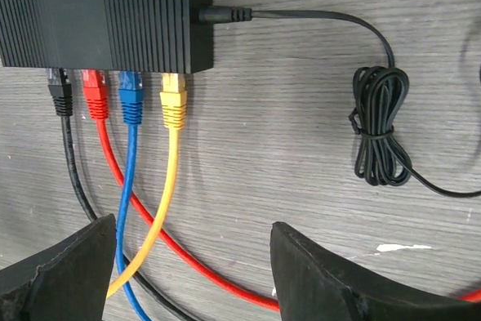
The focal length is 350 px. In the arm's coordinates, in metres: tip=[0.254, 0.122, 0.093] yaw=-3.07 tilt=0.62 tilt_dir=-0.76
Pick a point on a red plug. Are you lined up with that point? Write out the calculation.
Red plug: at (91, 75)
Where the gripper would land if lowered straight down: (250, 163)
Error right in the image ≈ -0.098 m
Error up in the image ≈ 0.048 m
Image right, in the arm's axes = (cos(yaw), sin(yaw)) = (cos(-3.07), sin(-3.07)) = (-0.997, -0.072)
Image up, in the arm's axes = (-sin(yaw), cos(yaw)) = (0.072, -0.997)
Move = error right × image right + error up × image up = -0.098 × (-0.997, -0.072) + 0.048 × (0.072, -0.997) = (0.101, -0.041) m
Target = tip + move = (0.254, 0.122) + (0.101, -0.041) = (0.355, 0.081) m
Length of the move = √(0.101² + (-0.041)²) = 0.109 m
Lined up (within 0.02 m)? 0.109 ≥ 0.02, so no
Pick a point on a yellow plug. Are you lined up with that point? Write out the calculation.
Yellow plug: at (173, 95)
Where the gripper would land if lowered straight down: (250, 163)
Error right in the image ≈ -0.042 m
Error up in the image ≈ 0.041 m
Image right, in the arm's axes = (cos(yaw), sin(yaw)) = (cos(-3.07), sin(-3.07)) = (-0.997, -0.072)
Image up, in the arm's axes = (-sin(yaw), cos(yaw)) = (0.072, -0.997)
Move = error right × image right + error up × image up = -0.042 × (-0.997, -0.072) + 0.041 × (0.072, -0.997) = (0.045, -0.038) m
Target = tip + move = (0.254, 0.122) + (0.045, -0.038) = (0.299, 0.084) m
Length of the move = √(0.045² + (-0.038)²) = 0.059 m
Lined up (within 0.02 m)? 0.059 ≥ 0.02, so no
